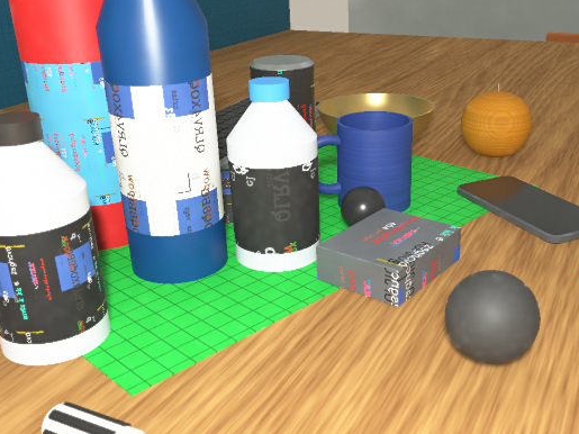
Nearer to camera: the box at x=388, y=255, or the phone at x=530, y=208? The box, by the look of it.
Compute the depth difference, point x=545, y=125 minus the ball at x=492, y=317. About 0.517 metres further away.
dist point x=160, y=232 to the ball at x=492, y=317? That's roughly 0.251 metres.
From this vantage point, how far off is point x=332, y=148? The depth is 0.833 metres.
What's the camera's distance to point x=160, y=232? About 0.512 metres.
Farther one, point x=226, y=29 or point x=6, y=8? Point x=226, y=29 is the more distant one.
